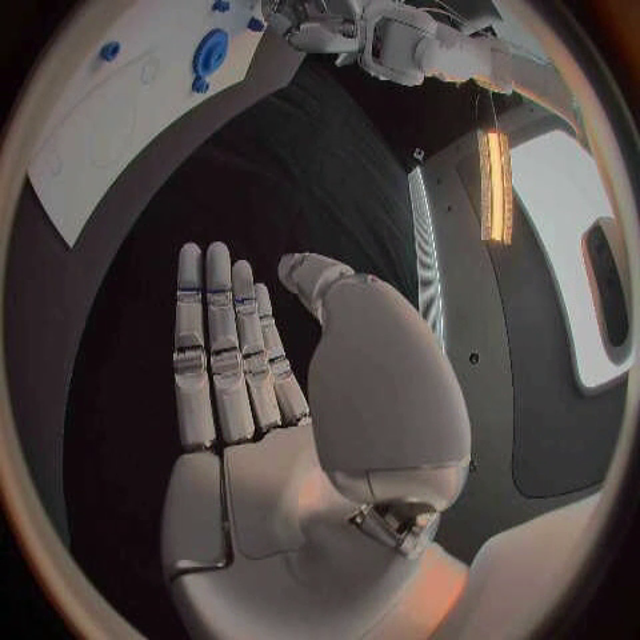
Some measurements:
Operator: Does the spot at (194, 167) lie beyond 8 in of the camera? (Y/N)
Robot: Y
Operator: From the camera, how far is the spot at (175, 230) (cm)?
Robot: I'd estimate 23.8 cm.
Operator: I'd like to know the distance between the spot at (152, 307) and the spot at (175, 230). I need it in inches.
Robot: It's about 4.4 in.
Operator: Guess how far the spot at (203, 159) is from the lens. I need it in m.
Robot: Somewhere near 0.275 m.
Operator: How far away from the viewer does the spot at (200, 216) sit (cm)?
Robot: 26.7 cm.
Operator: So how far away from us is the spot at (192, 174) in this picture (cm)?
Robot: Maybe 26.1 cm.
